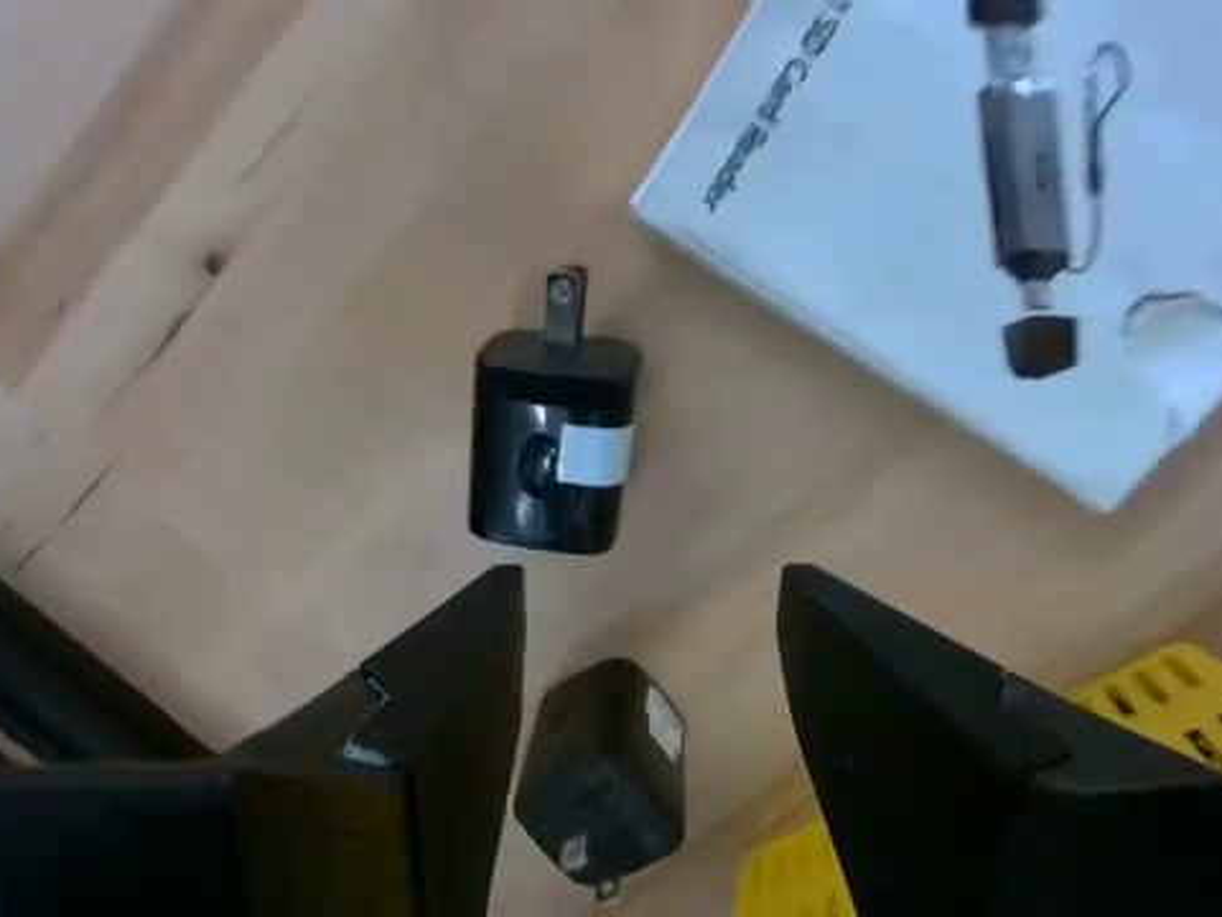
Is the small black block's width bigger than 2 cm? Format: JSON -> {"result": true}
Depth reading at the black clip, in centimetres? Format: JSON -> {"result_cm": 16.0}
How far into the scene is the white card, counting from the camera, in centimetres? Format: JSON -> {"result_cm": 15.2}
